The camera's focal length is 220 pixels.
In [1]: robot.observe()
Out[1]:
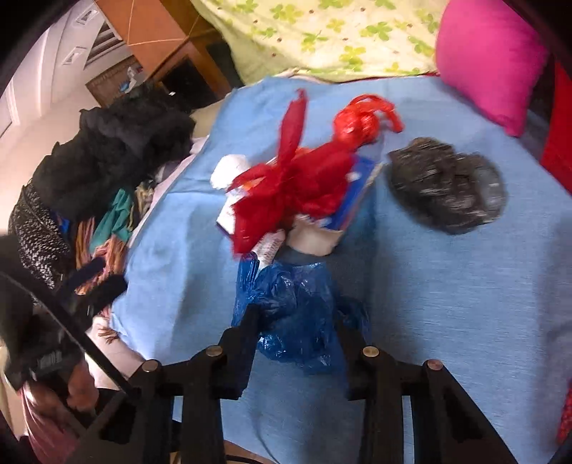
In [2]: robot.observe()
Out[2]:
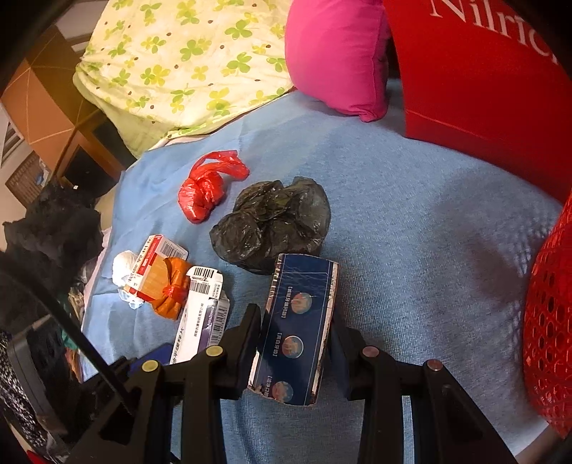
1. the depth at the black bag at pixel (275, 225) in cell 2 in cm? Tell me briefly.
Looks like 16.1 centimetres.
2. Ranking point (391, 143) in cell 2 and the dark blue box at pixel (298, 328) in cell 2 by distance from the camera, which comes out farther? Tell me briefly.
Point (391, 143) in cell 2, by depth.
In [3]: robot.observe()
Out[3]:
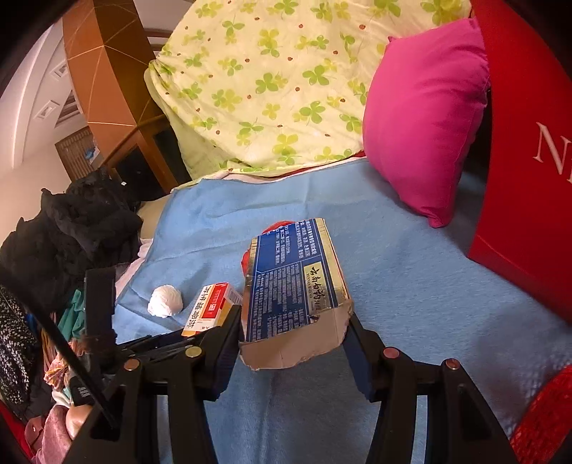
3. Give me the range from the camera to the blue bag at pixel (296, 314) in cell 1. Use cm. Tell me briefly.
11.6 centimetres or so.
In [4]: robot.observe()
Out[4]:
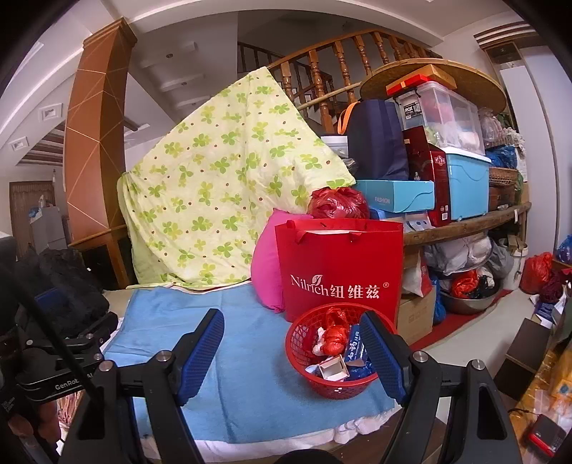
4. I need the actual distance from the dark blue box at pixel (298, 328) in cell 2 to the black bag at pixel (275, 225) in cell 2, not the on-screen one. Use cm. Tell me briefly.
Somewhere around 8.3 centimetres.
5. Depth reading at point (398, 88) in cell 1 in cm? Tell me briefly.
Looks like 34.3 centimetres.
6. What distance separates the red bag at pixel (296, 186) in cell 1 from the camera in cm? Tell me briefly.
Approximately 12.4 centimetres.
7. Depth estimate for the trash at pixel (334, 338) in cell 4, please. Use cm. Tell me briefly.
45.8 centimetres, roughly.
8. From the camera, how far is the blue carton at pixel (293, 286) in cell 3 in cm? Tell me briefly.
That's 11.4 centimetres.
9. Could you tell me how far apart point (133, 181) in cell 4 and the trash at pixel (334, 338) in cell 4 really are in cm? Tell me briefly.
151.0 centimetres
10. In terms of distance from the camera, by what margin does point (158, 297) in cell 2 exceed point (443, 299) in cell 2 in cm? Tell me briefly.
About 8.7 centimetres.
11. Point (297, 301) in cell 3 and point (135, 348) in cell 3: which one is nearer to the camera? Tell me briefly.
That would be point (297, 301) in cell 3.
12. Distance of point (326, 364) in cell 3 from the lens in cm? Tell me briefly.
It's roughly 19.7 centimetres from the lens.
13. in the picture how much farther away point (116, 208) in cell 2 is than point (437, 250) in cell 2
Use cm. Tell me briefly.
Point (116, 208) in cell 2 is 39.9 centimetres farther back.
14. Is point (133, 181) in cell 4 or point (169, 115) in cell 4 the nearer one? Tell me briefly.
Closer: point (133, 181) in cell 4
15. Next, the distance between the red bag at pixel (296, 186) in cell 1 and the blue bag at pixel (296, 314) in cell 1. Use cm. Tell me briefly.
Just about 7.3 centimetres.
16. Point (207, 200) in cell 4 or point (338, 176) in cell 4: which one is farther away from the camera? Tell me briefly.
Point (207, 200) in cell 4 is more distant.
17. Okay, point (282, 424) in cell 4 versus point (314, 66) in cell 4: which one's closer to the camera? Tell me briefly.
Point (282, 424) in cell 4 is nearer.
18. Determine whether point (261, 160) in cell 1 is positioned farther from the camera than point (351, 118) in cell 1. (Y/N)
Y
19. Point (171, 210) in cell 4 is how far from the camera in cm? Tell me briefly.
Close to 123.8 centimetres.
